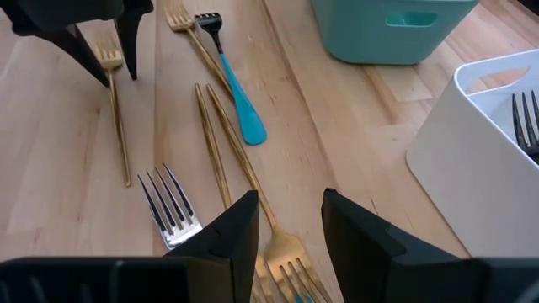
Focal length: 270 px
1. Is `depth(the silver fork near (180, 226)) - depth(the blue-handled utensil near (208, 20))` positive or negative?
negative
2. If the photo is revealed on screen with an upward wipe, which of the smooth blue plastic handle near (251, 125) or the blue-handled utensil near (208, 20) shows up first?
the smooth blue plastic handle
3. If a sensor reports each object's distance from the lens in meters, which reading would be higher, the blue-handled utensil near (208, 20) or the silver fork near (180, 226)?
the blue-handled utensil
